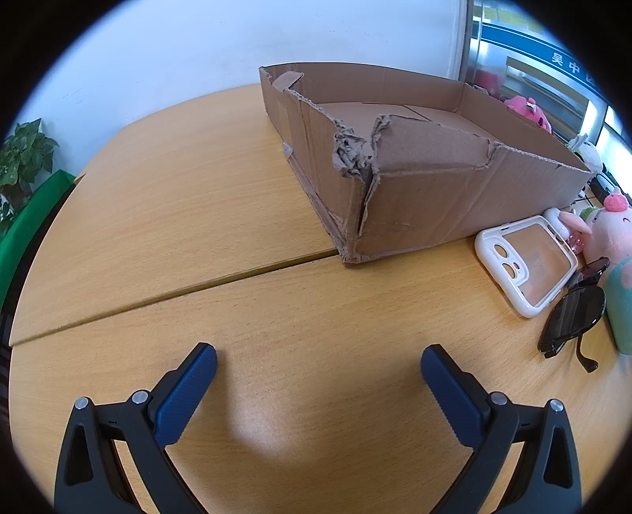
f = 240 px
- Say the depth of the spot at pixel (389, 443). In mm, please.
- The depth is 96 mm.
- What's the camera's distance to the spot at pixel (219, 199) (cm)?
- About 19.8 cm.
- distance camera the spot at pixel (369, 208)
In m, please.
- It's 0.111 m away.
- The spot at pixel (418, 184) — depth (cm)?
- I'd say 10.4 cm.
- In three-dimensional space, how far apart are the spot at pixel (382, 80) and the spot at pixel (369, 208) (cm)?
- About 40.6 cm apart.
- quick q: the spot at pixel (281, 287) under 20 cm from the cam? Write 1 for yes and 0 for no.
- 1
